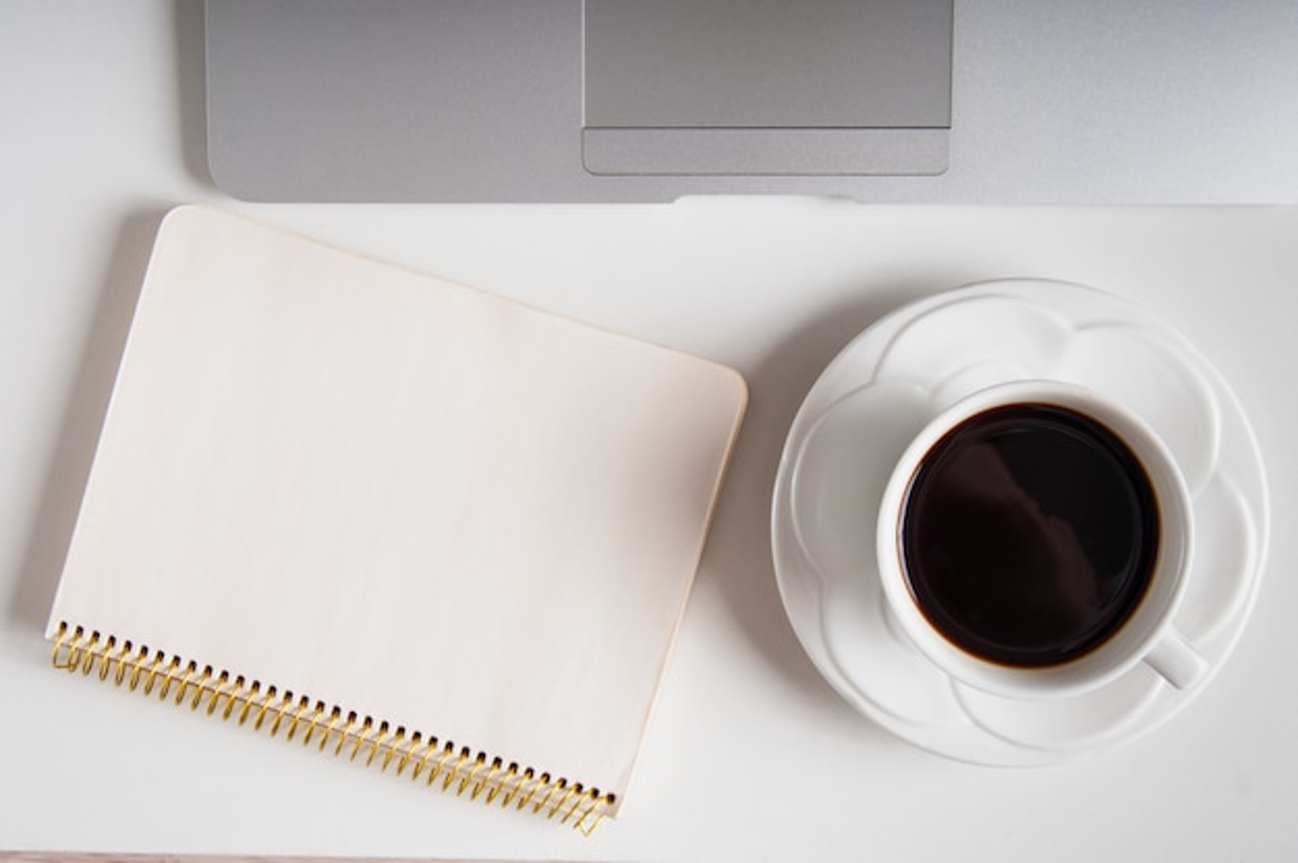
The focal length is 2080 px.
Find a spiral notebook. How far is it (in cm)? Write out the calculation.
Location: (390, 519)
Edge pixels: (104, 426), (683, 606)
Apparent size = sqrt((683 - 104)^2 + (606 - 426)^2) = 606 px
Actual size ≈ 18.6 cm
Distance from the camera = focal length * actual size / apparent size = 2080 * 18.6 / 606 = 63.8 cm
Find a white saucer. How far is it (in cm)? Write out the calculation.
Location: (917, 393)
Edge pixels: (793, 625), (1224, 384)
Apparent size = sqrt((1224 - 793)^2 + (625 - 384)^2) = 494 px
Actual size ≈ 14.5 cm
Distance from the camera = focal length * actual size / apparent size = 2080 * 14.5 / 494 = 61.1 cm
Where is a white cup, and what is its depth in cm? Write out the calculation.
Location: (1139, 621)
Edge pixels: (903, 455), (1205, 666)
Apparent size = sqrt((1205 - 903)^2 + (666 - 455)^2) = 368 px
Actual size ≈ 10.1 cm
Distance from the camera = focal length * actual size / apparent size = 2080 * 10.1 / 368 = 57.1 cm
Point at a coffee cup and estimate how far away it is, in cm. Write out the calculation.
Location: (1039, 542)
Edge pixels: (915, 438), (1197, 679)
Apparent size = sqrt((1197 - 915)^2 + (679 - 438)^2) = 371 px
Actual size ≈ 10.5 cm
Distance from the camera = focal length * actual size / apparent size = 2080 * 10.5 / 371 = 58.9 cm
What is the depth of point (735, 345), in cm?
63.9
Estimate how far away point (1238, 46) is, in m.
0.60
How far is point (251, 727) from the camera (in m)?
0.65
